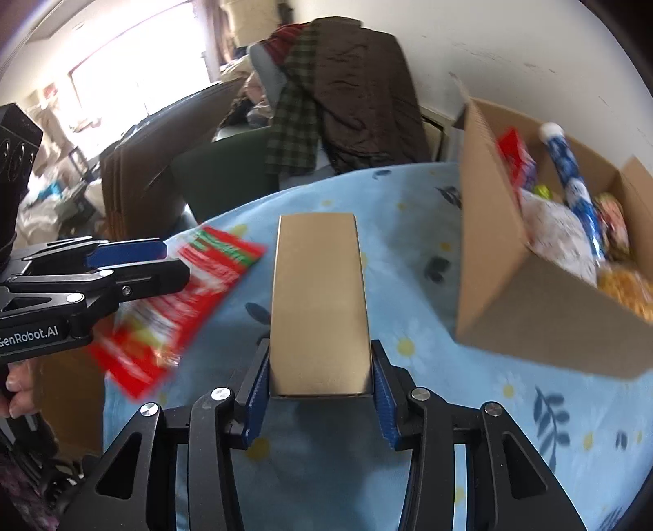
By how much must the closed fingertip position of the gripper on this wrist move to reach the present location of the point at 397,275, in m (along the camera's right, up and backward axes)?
(0.048, 0.039, -0.029)

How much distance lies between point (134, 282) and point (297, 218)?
89mm

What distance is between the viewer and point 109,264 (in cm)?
11.7

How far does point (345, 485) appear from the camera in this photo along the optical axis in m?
0.09

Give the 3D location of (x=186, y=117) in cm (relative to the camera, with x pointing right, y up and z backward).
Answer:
(-43.8, 52.4, -60.2)

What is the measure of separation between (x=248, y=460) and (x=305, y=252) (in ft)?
0.37

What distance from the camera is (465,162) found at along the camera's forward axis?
7.72 inches

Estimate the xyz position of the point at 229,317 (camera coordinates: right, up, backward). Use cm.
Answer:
(-5.9, -2.4, -15.2)

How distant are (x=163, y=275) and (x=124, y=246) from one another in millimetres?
53

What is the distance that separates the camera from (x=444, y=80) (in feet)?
1.78

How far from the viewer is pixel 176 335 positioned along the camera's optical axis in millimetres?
115

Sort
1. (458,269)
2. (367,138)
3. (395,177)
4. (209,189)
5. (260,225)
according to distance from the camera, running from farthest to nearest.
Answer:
(209,189)
(367,138)
(395,177)
(260,225)
(458,269)

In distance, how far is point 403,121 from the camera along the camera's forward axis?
2.057 feet

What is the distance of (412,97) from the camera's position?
0.58 meters

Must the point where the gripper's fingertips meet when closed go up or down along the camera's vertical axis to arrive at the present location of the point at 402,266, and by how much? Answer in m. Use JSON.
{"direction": "up", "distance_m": 0.045}

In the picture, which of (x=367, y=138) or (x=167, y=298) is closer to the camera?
(x=167, y=298)

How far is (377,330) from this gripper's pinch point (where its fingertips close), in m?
0.03

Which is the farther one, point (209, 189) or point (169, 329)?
point (209, 189)

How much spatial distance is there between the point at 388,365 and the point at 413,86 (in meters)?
0.81

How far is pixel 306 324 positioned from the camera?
0.11 meters

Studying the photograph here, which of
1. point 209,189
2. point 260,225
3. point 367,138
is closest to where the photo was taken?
point 260,225

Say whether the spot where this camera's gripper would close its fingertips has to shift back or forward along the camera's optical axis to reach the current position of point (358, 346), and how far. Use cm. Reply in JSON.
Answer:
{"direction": "back", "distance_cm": 2.8}

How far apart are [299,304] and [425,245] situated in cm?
11.1

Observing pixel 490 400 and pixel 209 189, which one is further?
pixel 209 189

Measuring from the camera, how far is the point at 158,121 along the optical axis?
0.47m

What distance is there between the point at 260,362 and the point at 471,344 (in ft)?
0.39

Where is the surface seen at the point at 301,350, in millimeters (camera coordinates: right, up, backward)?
(-9, -29, -101)
